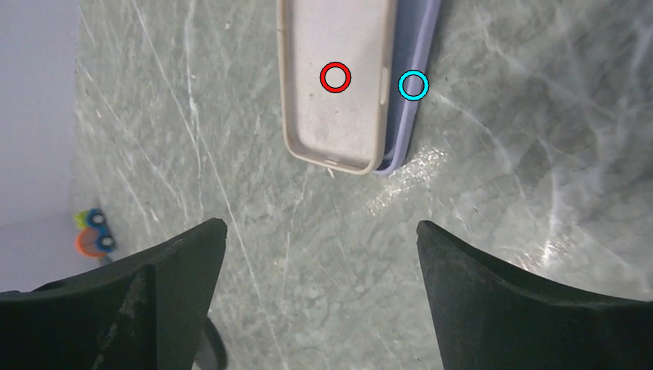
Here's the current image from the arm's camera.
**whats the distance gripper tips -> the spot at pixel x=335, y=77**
116 millimetres.

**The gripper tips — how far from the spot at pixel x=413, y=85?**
My estimate: 97 millimetres.

